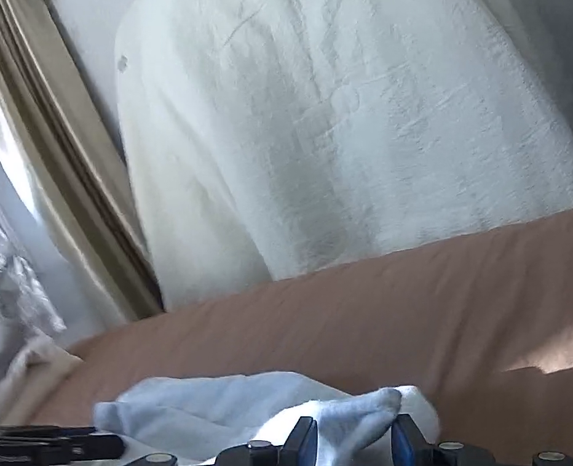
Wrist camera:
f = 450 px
From where the camera stands, is the curtain at (x=26, y=99) or the point at (x=267, y=170) closer?
[A] the point at (x=267, y=170)
[B] the curtain at (x=26, y=99)
[A]

Does the gap between the lens and the point at (x=276, y=457) exceed 2 inches?
[A] No
[B] Yes
[B]

I need to know which is nearer the camera, the point at (x=545, y=436) or the point at (x=38, y=178).
[A] the point at (x=545, y=436)
[B] the point at (x=38, y=178)
[A]

Which object, the point at (x=499, y=392) or the point at (x=570, y=412), has more distance to the camera?
[A] the point at (x=499, y=392)
[B] the point at (x=570, y=412)
[A]

Tell me the distance between the camera and the point at (x=79, y=184).
[A] 52.0 inches
[B] 11.5 inches
[C] 110.8 inches
[D] 24.4 inches
[A]

Next, the distance between the point at (x=38, y=178) and the point at (x=267, y=170).
[A] 72.7 inches
[B] 35.5 inches
[B]

